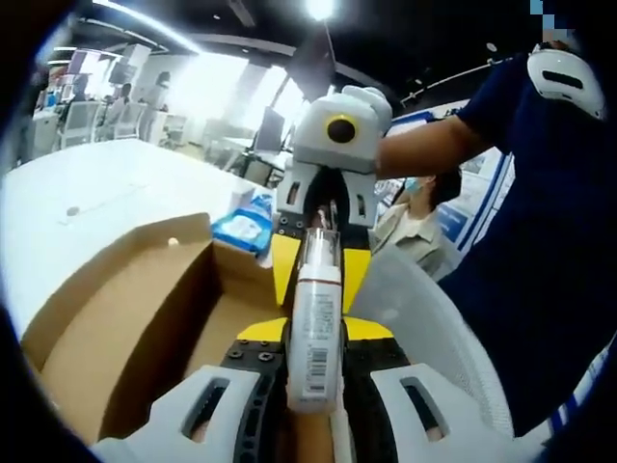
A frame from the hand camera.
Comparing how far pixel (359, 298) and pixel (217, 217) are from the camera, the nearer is pixel (359, 298).
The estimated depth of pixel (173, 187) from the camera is 49.0 cm.
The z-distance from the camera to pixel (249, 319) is 26.0 cm.
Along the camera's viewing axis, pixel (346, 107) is 13.7 cm out.
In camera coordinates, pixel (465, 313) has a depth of 21.7 cm.
